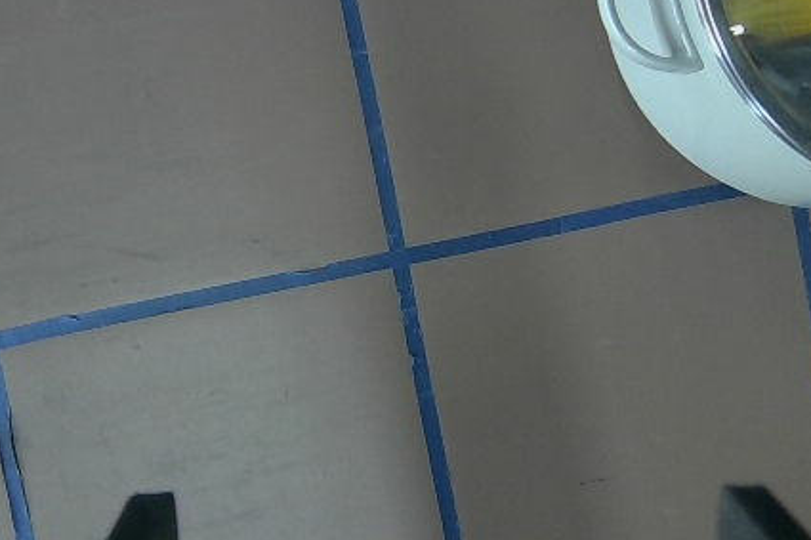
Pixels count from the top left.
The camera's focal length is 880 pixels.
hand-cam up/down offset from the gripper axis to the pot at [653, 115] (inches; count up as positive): +2.6
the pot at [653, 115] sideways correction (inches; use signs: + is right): +5.5
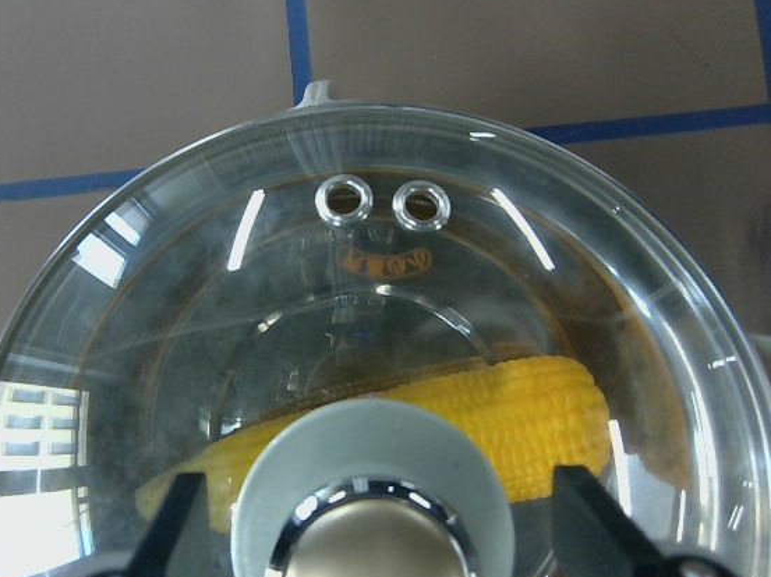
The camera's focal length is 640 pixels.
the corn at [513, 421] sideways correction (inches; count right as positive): +2.1
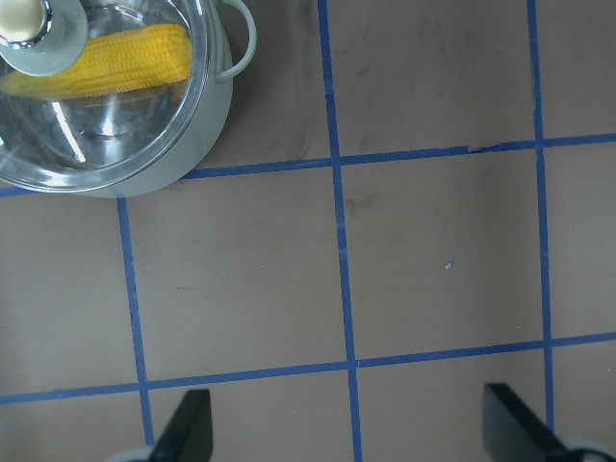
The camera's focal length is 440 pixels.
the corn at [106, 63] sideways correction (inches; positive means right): -7.7
